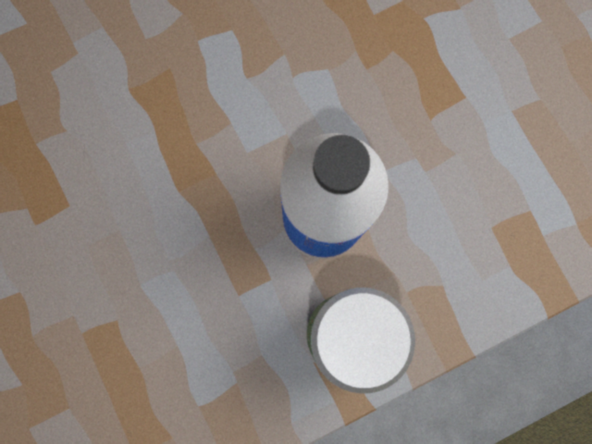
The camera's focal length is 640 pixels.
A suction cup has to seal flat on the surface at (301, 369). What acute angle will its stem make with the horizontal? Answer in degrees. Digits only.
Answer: 90
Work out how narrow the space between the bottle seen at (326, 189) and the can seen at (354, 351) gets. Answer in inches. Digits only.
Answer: 1.2
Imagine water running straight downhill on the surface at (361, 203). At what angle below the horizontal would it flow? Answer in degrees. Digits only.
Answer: 63
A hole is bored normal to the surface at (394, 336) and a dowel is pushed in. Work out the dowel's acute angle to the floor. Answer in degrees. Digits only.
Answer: 90
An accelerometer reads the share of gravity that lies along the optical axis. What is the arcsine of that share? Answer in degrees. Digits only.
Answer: 82
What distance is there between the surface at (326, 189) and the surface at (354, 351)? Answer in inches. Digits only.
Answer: 4.5
